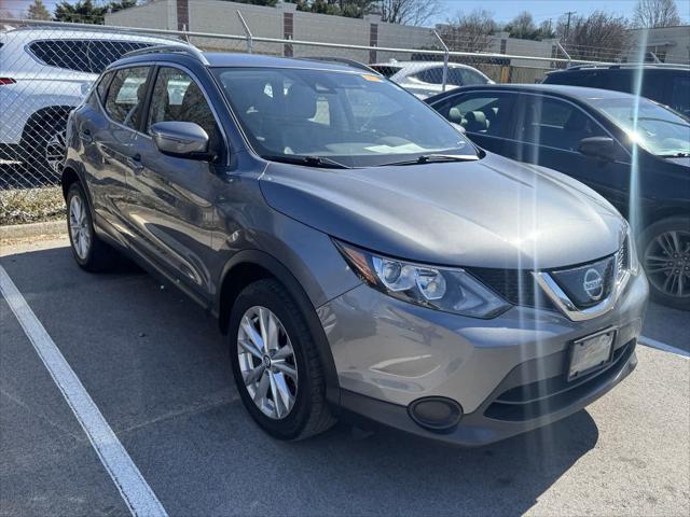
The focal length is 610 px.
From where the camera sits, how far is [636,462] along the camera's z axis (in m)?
2.86

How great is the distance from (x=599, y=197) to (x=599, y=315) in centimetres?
112

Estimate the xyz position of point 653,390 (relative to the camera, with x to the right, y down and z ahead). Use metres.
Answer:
(1.80, 0.77, 3.53)

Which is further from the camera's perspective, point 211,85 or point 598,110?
point 598,110

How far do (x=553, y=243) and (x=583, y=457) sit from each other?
1101 mm

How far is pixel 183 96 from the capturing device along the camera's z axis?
359cm

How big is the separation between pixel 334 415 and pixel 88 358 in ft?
6.26

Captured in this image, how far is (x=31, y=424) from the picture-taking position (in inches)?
117

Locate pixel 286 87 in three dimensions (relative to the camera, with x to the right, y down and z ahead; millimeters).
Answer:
(-344, -1001, 3553)

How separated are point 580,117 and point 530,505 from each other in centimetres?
389

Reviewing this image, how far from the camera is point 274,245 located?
266 centimetres

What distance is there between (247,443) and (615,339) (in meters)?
1.75

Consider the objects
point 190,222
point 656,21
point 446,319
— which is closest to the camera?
point 446,319

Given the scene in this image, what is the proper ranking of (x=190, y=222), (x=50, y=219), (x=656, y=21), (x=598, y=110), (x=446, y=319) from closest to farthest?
(x=446, y=319), (x=190, y=222), (x=598, y=110), (x=50, y=219), (x=656, y=21)

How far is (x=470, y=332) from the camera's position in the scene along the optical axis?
87.4 inches

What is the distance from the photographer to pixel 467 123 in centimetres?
623

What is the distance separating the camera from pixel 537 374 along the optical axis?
234 centimetres

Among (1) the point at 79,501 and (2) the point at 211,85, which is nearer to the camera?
(1) the point at 79,501

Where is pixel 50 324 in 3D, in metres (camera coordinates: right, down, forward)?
(-2.02, 0.45, 4.16)

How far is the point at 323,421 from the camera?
264 cm

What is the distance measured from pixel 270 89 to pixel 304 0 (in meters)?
48.8

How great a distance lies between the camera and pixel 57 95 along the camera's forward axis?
24.1 ft
